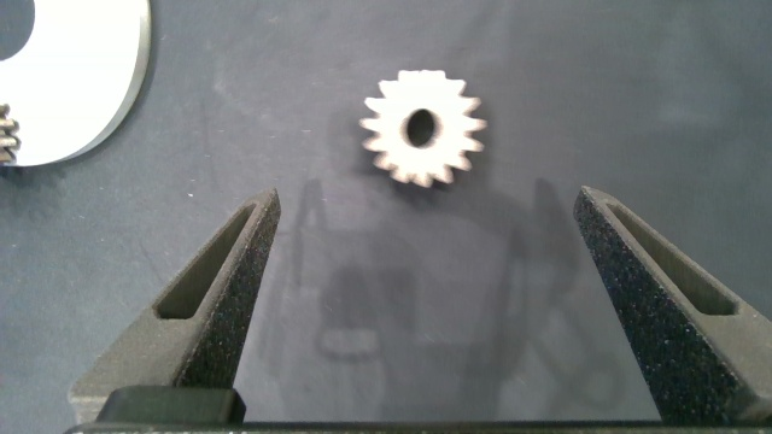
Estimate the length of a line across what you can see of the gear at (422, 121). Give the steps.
Physical size: about 4.2 cm
Opposite edges: (418, 184), (426, 71)
Size in pixels = sqrt((426 - 418)^2 + (184 - 71)^2) = 113 px
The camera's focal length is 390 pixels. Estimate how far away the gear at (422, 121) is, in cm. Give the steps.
Distance from the camera = focal length * physical size / size in pixels = 390 * 4.2 / 113 = 14.5 cm
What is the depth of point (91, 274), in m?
0.198
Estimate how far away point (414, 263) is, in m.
0.182
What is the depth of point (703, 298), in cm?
8.3
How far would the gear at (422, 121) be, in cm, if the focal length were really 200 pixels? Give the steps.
Distance from the camera = focal length * physical size / size in pixels = 200 * 4.2 / 113 = 7.4 cm
